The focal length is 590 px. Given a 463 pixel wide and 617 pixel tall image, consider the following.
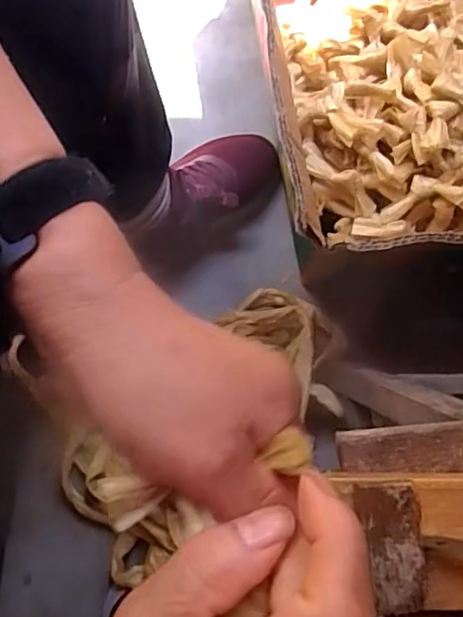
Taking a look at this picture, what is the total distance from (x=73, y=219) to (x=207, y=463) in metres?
0.09

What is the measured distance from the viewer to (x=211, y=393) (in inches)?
7.94

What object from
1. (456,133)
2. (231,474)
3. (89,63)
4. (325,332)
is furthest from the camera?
(325,332)

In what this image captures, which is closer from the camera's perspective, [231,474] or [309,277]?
[231,474]

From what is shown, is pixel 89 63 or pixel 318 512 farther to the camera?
pixel 89 63

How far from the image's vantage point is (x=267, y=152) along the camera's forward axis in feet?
2.23

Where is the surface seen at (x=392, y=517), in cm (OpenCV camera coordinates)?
(7.5, 9.6, 28.4)

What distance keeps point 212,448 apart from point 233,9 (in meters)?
0.67

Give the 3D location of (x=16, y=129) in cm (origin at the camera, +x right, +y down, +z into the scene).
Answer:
(-7.8, -6.5, 21.2)

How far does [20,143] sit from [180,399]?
10.8 cm

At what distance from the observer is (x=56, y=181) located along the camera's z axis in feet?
0.70

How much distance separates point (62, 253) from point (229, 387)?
0.238 ft

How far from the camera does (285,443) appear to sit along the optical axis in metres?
0.21

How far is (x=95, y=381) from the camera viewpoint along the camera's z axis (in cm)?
20.0

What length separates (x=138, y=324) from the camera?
0.667ft

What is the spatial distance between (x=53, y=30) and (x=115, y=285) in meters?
0.19

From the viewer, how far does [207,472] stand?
200mm

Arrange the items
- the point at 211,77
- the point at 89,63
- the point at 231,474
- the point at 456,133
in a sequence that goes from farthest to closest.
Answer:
the point at 211,77 → the point at 456,133 → the point at 89,63 → the point at 231,474

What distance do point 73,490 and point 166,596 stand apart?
0.51 m

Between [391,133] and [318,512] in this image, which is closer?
[318,512]

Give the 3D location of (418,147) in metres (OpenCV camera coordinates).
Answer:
(0.160, -0.139, 0.494)

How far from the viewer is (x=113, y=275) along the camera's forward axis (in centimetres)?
20.6

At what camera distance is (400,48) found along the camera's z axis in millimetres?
524
